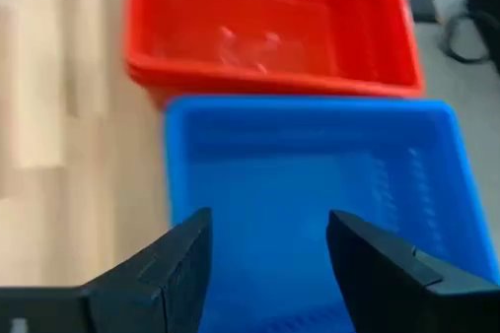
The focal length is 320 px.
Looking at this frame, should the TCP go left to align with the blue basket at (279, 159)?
No.
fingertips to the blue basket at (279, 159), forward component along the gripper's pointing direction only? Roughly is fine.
9 centimeters.
